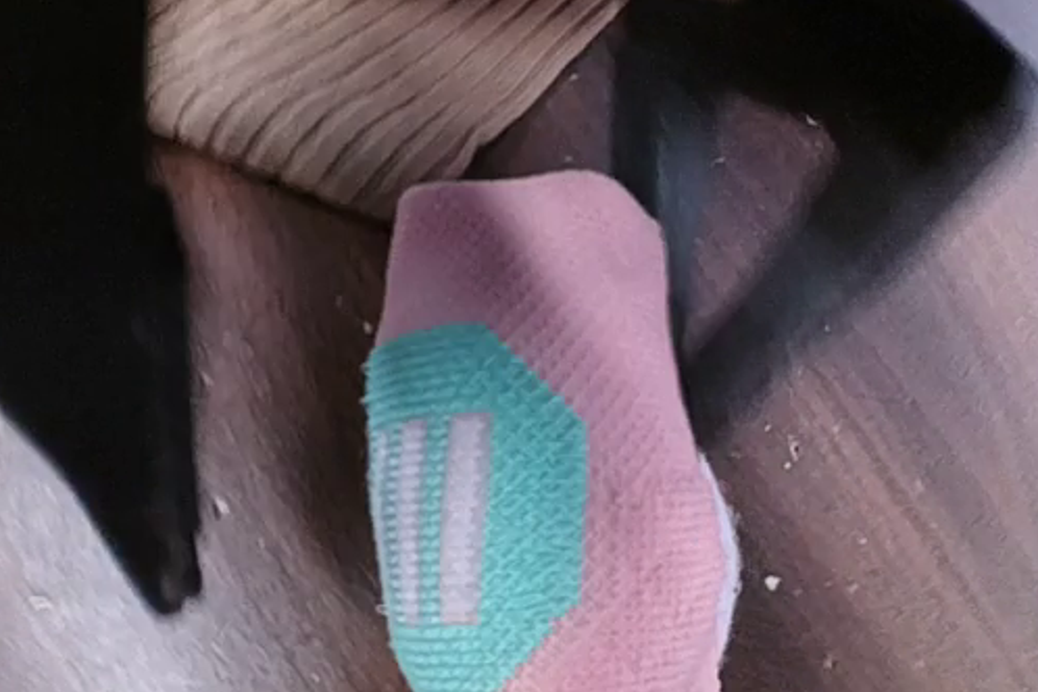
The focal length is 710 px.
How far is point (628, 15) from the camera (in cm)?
10.6
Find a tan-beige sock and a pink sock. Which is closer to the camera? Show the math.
Tan-beige sock: at (344, 42), depth ≈ 12.2 cm
Pink sock: at (561, 565), depth ≈ 6.8 cm
Comparison: 6.8 < 12.2
Closer to the camera: pink sock
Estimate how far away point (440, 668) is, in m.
0.068
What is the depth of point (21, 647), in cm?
8.8
